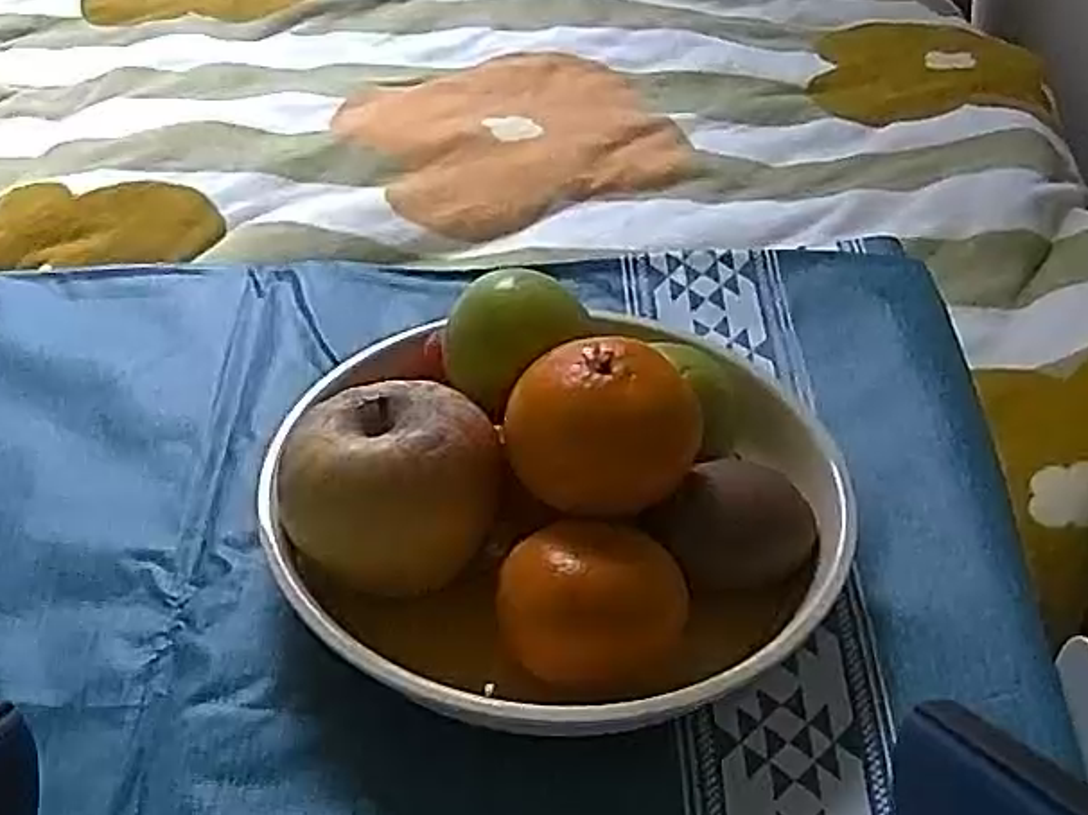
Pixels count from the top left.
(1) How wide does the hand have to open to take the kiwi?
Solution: 4.8 cm
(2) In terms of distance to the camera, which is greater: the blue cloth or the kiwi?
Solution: the blue cloth
